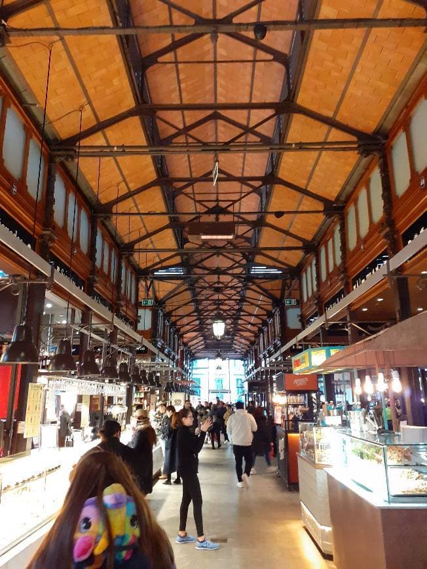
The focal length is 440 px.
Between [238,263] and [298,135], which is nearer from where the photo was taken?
[298,135]

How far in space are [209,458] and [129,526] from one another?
1206 cm

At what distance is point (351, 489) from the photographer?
393cm

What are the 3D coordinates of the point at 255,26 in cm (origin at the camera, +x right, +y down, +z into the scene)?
(50, -307, 521)

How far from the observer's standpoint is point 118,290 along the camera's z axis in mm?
12195

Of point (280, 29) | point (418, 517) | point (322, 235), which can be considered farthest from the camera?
point (322, 235)

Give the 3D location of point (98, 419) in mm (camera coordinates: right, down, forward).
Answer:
(-2833, 3334, 10828)

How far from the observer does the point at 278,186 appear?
10.8m

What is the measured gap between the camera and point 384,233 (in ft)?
25.1

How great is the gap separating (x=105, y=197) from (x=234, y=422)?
570cm

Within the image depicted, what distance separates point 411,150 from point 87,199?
6619mm

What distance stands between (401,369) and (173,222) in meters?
7.46

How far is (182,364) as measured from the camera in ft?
104

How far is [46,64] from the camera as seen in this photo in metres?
6.18

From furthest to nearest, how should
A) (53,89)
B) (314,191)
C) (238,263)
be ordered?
(238,263)
(314,191)
(53,89)

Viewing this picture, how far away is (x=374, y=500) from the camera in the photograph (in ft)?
11.2

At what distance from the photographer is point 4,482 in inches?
129

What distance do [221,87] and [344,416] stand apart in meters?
7.53

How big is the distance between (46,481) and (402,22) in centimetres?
634

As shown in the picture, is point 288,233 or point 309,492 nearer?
point 309,492

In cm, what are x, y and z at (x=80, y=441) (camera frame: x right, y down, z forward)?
(-207, 245, 683)

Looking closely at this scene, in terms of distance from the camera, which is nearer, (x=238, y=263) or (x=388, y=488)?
(x=388, y=488)

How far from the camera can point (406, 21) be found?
5.21 m
